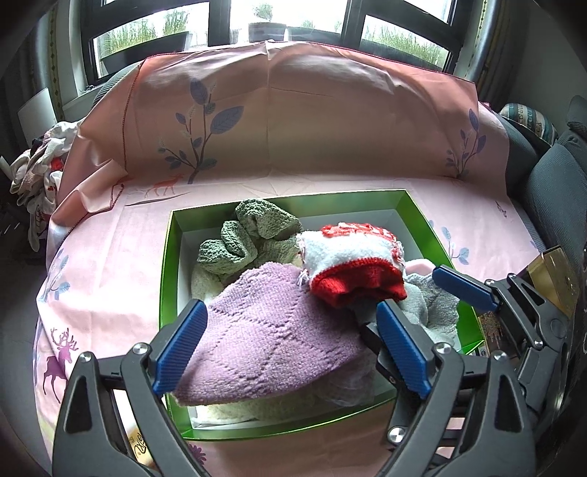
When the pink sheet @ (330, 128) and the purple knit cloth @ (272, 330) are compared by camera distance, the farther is the pink sheet.
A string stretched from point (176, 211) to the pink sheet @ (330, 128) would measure 30.0 cm.
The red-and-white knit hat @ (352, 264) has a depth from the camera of 11.9 cm.
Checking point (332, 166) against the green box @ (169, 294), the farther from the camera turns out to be point (332, 166).
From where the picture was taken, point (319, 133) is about 36.8 cm away.
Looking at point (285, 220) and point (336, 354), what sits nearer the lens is point (336, 354).
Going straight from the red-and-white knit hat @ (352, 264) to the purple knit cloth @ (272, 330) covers 5.6 cm.
